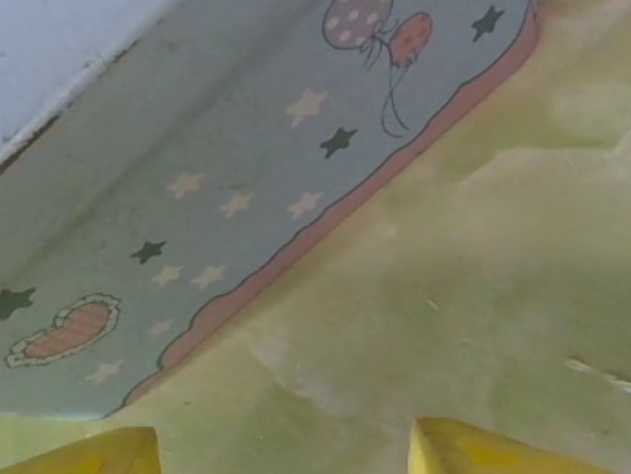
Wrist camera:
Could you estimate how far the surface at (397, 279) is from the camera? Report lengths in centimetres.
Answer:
13.1 centimetres
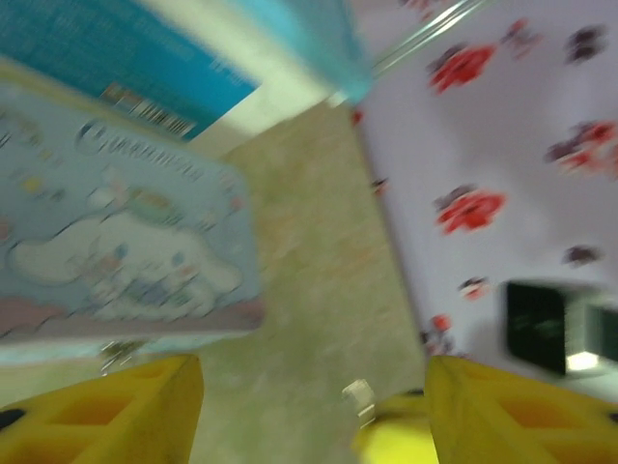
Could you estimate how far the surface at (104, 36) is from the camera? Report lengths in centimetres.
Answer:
24.2 centimetres
